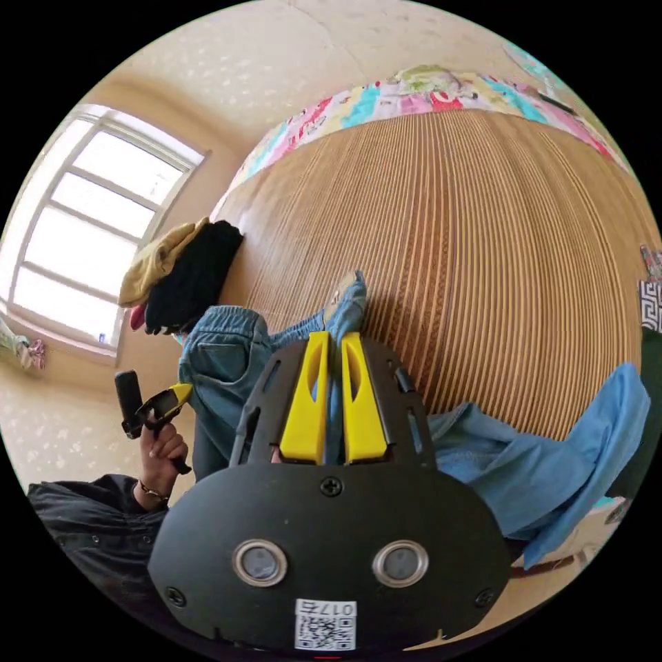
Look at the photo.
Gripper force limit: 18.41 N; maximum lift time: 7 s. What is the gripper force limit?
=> 18.41 N
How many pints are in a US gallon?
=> There are 8 US pints in a US gallon.
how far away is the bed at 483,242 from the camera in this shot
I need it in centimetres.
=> 21.1 centimeters
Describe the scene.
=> A hand-held gripper is holding blue clothing over a large mat in a room with a bright window. A pile of tan and black fabric lies nearby, and a person's hand holds a second gripper on the left. Colourful fabric runs along the far edge of the mat.
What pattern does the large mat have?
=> It has many narrow stripes running along it.
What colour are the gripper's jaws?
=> The gripper's jaws are yellow.
